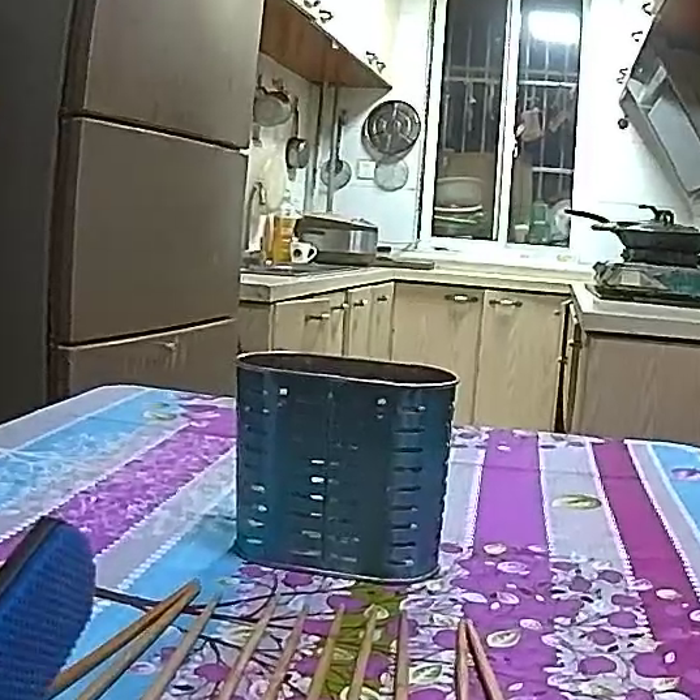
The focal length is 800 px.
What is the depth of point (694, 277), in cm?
236.2
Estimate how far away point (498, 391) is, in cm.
341.6
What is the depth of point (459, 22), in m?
3.87
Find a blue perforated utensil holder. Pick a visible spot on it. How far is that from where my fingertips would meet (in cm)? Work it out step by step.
Where the fingertips would meet: at (431, 521), depth ≈ 12.9 cm
Blue perforated utensil holder: at (344, 441), depth ≈ 50.6 cm
Ahead = object depth - fingertip depth = 50.6 - 12.9 = 37.7 cm
Right of the fingertips ≈ -5.2 cm
Down from the fingertips ≈ 5.3 cm
Total distance = √(ahead² + right² + down²) = √(37.7² + (-5.2)² + 5.3²) = 38.4 cm
